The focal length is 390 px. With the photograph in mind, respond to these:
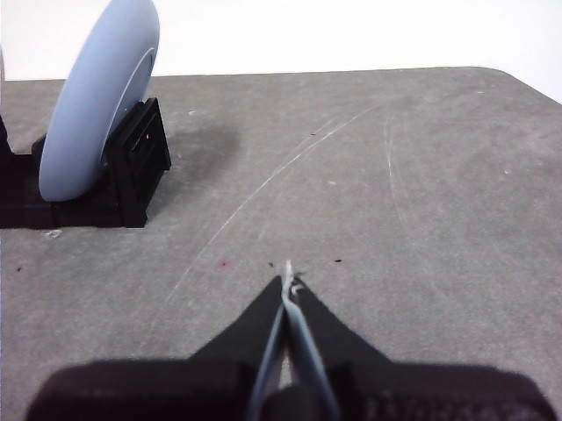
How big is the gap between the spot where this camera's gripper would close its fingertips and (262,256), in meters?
0.186

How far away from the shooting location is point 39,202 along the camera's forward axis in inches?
13.59

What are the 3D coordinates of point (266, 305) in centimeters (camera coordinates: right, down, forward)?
(-0.6, 2.5, 10.4)

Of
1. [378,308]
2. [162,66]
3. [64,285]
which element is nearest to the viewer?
[378,308]

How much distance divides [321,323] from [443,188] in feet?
1.119

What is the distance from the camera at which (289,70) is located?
2.413 feet

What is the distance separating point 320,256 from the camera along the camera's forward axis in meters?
0.317

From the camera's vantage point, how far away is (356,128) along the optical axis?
528 mm

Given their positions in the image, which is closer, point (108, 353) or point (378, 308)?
point (108, 353)

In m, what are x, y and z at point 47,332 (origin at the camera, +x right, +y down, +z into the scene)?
(-0.155, 0.080, 0.257)

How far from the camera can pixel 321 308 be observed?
105 mm

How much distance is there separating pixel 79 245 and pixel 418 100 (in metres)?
0.506

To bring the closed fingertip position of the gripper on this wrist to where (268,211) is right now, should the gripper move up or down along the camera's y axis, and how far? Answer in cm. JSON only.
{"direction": "up", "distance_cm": 2.4}

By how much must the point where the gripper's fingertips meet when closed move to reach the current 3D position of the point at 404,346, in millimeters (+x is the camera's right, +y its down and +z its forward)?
(72, 60, 113)

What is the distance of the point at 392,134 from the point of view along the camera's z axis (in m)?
0.507

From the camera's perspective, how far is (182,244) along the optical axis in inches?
13.07

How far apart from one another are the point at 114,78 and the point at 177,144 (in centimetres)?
21.8

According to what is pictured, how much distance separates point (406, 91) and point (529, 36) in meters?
0.267

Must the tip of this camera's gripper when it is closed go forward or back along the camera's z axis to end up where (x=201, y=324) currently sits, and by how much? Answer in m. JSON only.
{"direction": "forward", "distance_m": 0.129}

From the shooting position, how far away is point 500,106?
0.582m

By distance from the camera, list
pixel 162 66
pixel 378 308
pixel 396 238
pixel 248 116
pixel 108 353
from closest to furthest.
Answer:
pixel 108 353 → pixel 378 308 → pixel 396 238 → pixel 248 116 → pixel 162 66

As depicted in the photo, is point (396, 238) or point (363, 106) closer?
point (396, 238)

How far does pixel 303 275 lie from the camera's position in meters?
0.300

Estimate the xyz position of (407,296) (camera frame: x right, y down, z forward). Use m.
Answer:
(0.084, 0.062, 0.280)

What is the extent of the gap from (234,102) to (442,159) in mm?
326

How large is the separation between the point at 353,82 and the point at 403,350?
1.793ft

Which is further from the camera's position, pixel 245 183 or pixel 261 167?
pixel 261 167
